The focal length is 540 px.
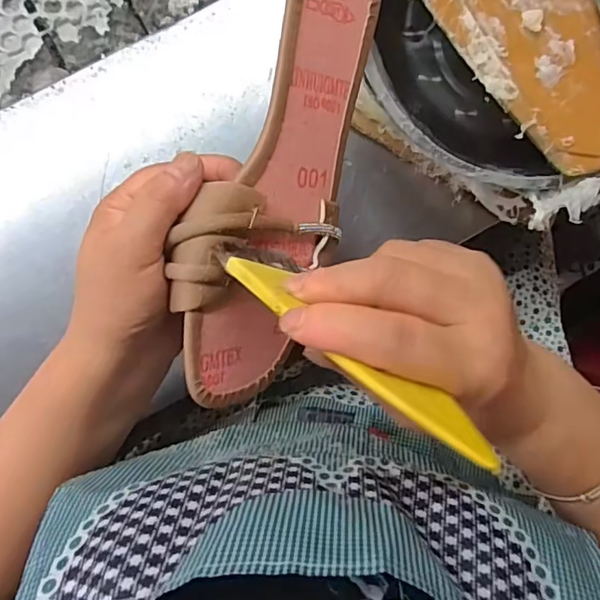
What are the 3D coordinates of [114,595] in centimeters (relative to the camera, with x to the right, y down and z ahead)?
(-6.7, 10.8, 21.4)

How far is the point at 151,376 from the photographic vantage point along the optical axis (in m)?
0.312

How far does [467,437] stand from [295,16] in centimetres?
21.4

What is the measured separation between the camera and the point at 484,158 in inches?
14.88

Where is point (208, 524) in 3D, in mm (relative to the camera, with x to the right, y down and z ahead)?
(-37, 93, 238)

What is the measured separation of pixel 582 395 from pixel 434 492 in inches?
3.54

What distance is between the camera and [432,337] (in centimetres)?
19.2

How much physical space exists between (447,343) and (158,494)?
0.154 metres

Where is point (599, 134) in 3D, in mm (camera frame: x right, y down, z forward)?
(191, -106, 320)

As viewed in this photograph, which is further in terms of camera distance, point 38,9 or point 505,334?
point 38,9

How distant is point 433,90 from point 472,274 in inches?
8.42

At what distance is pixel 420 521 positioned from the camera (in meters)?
0.256

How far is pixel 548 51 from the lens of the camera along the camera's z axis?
12.49 inches

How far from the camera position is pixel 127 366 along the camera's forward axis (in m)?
0.294

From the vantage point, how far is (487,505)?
0.880ft

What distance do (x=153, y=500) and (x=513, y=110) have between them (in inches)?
11.67

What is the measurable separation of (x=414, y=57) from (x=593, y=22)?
0.117 m

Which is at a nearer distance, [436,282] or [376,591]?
[436,282]

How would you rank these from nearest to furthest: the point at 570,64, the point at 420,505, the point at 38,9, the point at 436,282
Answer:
the point at 436,282 < the point at 420,505 < the point at 570,64 < the point at 38,9

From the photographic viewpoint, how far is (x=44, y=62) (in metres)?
0.416

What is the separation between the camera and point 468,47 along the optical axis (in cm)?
31.9

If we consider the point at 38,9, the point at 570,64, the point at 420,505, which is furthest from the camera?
the point at 38,9
